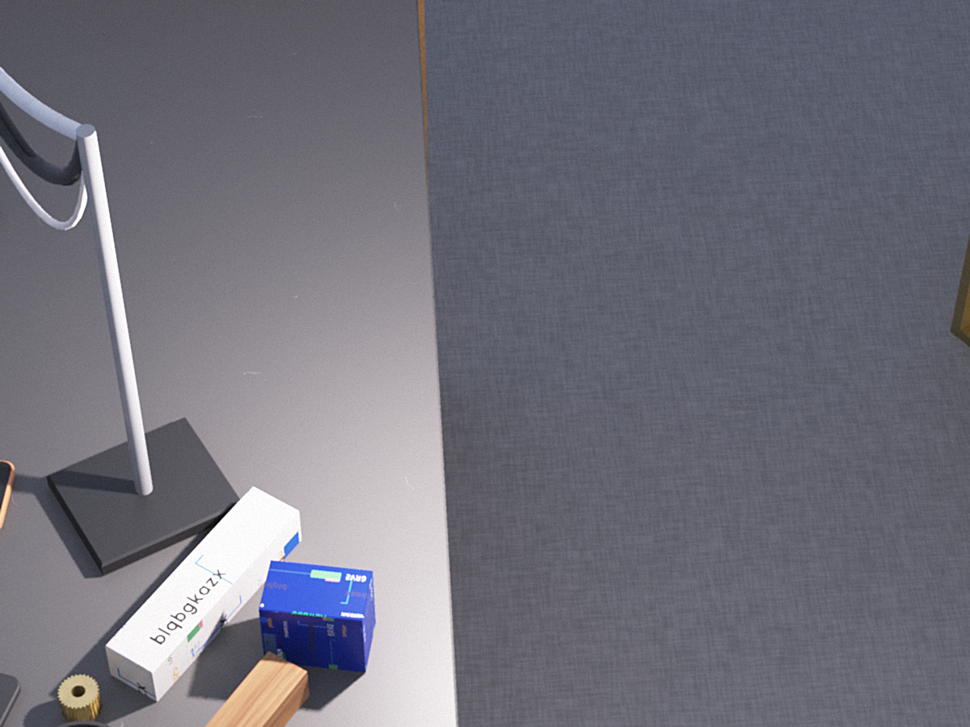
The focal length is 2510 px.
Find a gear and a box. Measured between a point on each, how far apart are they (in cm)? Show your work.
Gear: at (79, 699), depth ≈ 189.7 cm
Box: at (203, 594), depth ≈ 194.2 cm
Gap across the image ≈ 11.6 cm
Depth gap = 194.2 - 189.7 = 4.5 cm
Total distance = √(gap across the image² + depth gap²) = √(11.6² + 4.5²) = 12.4 cm
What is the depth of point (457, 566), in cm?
299.4
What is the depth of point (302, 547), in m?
2.02
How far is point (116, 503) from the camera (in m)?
2.03
